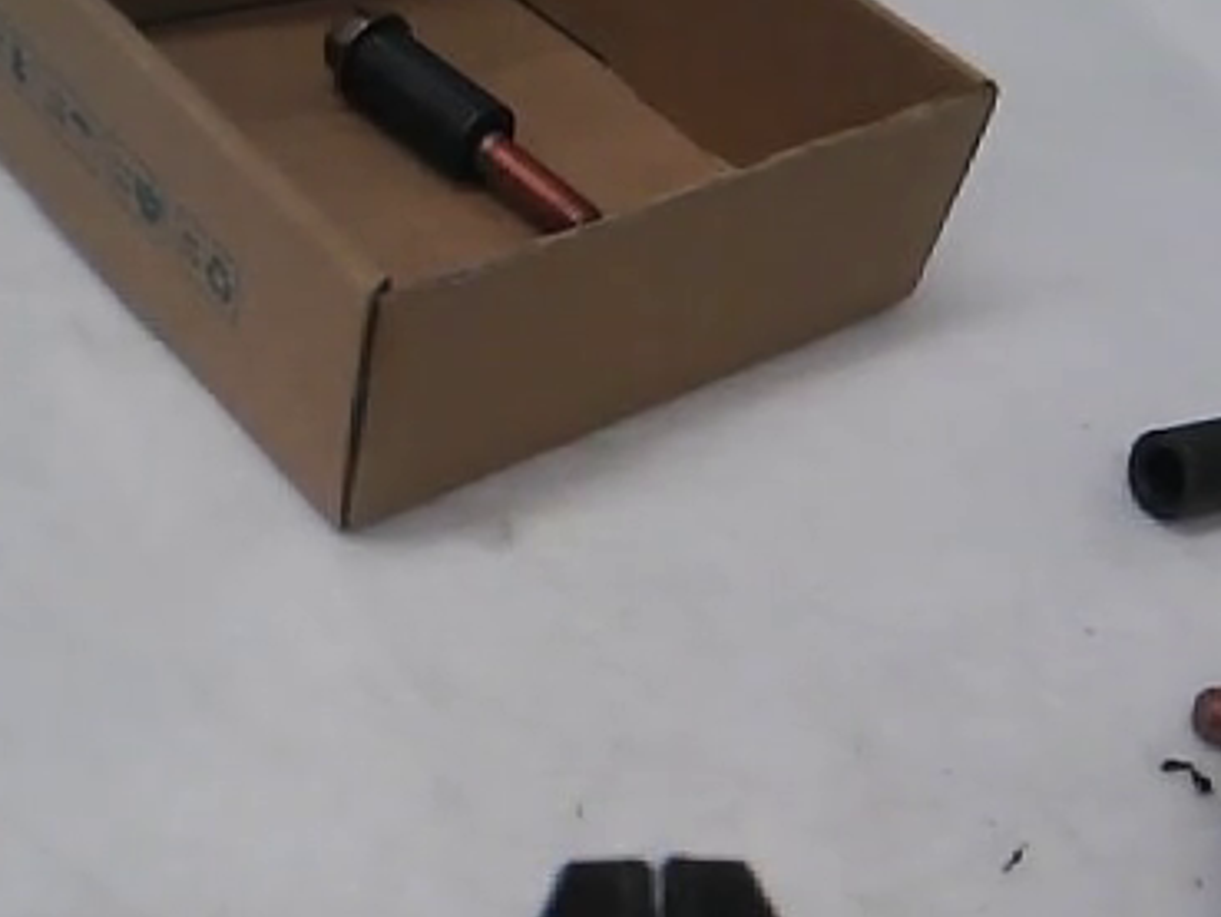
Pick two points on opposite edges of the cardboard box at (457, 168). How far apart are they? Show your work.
Actual size ≈ 18.0 cm
Edges: (11, 168), (964, 168)
Size in the image = 964 - 11 = 953 px
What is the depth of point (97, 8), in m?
0.26
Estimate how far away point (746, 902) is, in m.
0.11
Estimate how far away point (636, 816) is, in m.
0.24
